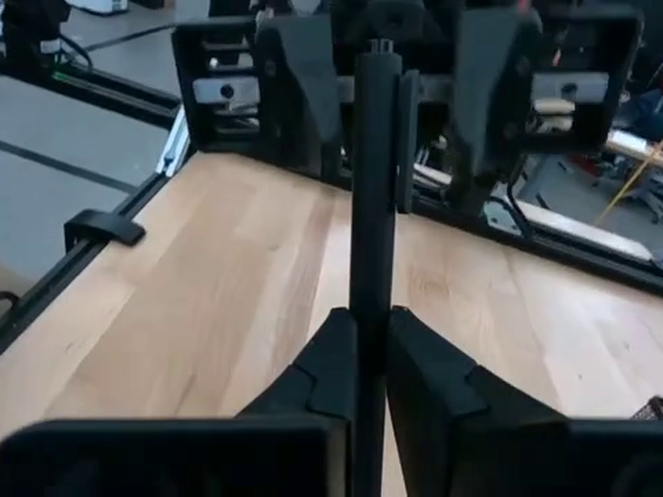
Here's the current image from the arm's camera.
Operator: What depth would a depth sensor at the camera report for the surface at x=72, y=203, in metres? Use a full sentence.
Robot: The distance between the lens and the surface at x=72, y=203 is 1.679 m.
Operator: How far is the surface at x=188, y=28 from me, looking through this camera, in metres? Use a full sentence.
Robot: The surface at x=188, y=28 appears at a camera distance of 0.177 m.
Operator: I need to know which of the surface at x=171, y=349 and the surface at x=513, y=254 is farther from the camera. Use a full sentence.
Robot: Of the pair the surface at x=171, y=349 and the surface at x=513, y=254, the one farther out is the surface at x=513, y=254.
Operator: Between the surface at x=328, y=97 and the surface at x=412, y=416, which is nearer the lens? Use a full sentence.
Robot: In the depth comparison of the surface at x=412, y=416 and the surface at x=328, y=97, the closer one is the surface at x=412, y=416.
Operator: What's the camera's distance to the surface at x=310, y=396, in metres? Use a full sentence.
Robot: The camera is separated from the surface at x=310, y=396 by 0.063 m.
